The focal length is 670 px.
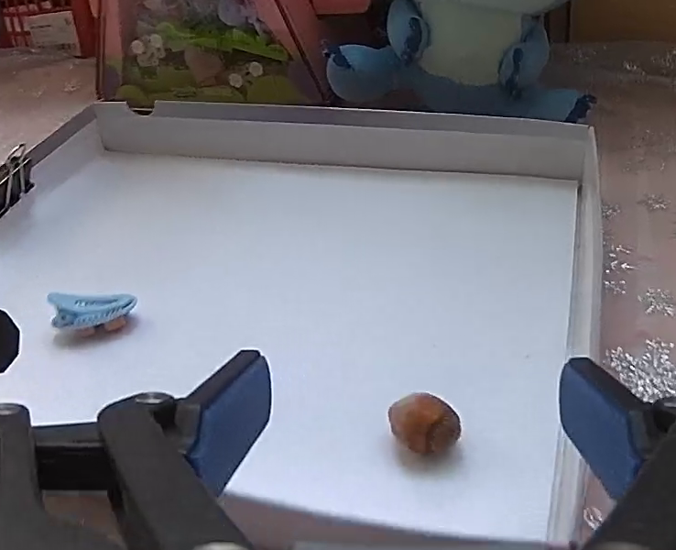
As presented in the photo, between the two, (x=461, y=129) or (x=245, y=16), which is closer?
(x=461, y=129)

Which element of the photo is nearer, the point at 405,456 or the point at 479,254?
the point at 405,456

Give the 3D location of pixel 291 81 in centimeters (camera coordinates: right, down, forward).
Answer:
(-3.1, -12.4, 42.8)

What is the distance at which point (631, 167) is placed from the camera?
34.4 centimetres

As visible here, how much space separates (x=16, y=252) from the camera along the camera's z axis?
33.9cm

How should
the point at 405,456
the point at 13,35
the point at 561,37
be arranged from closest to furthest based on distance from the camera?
the point at 405,456 → the point at 561,37 → the point at 13,35

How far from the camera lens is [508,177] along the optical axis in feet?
1.120

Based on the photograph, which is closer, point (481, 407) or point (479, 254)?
point (481, 407)

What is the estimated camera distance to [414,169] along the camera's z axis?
0.359 m

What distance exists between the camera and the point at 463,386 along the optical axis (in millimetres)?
243

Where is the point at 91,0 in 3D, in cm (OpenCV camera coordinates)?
(-21.2, -22.1, 51.3)

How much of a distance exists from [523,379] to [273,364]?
0.095 m

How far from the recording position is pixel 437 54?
0.377 metres

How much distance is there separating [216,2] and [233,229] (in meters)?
0.179

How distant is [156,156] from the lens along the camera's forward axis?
40.5cm

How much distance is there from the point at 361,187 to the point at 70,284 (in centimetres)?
15.6

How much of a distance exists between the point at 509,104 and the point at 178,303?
0.216 meters

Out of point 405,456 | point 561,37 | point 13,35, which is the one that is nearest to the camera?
point 405,456

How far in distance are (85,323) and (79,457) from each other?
20.3 cm

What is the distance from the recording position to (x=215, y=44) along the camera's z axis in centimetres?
42.8

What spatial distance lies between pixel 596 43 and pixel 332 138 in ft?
0.669

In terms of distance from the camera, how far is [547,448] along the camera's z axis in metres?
0.216

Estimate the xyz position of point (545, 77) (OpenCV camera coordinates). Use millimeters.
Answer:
(134, -128, 416)
